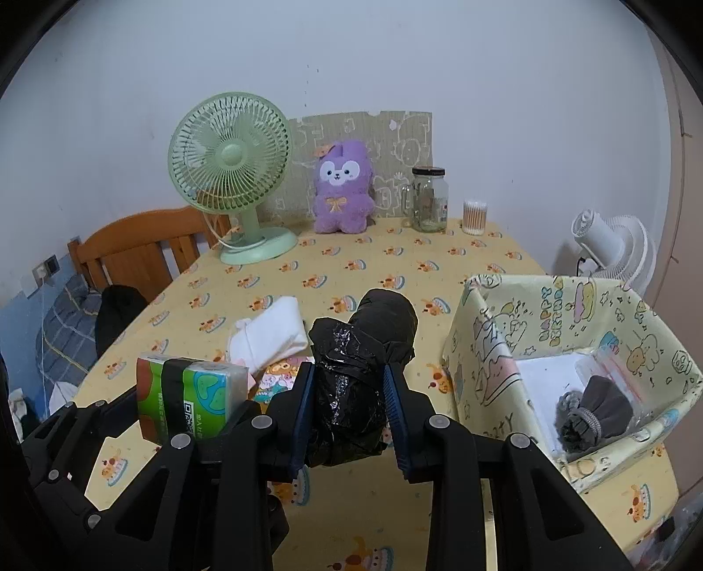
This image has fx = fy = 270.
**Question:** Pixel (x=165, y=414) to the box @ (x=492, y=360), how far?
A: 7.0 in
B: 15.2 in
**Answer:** A

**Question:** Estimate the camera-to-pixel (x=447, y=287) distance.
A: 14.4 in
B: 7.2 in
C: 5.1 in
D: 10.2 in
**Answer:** A

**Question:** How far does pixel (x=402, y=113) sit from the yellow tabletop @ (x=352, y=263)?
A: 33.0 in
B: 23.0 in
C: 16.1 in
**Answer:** C

